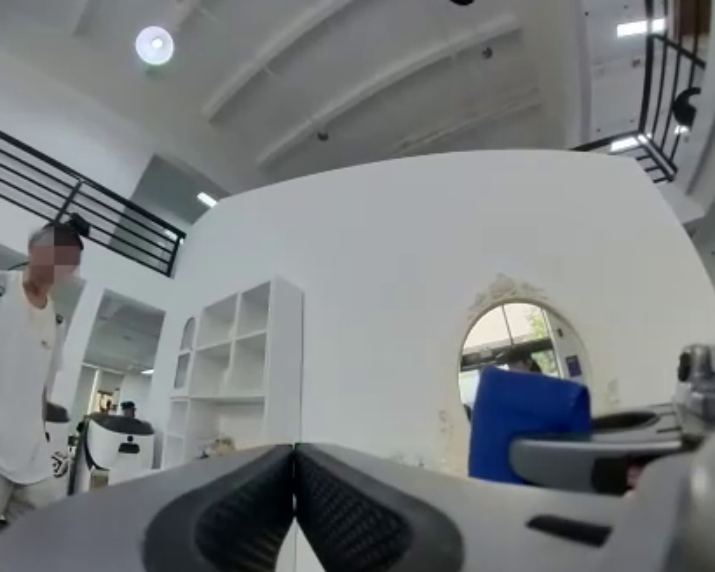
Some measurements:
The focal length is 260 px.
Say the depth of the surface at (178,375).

145 cm

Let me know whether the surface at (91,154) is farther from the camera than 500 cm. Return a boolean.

False

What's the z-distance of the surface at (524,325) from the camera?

93 cm

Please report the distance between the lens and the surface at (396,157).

521 cm

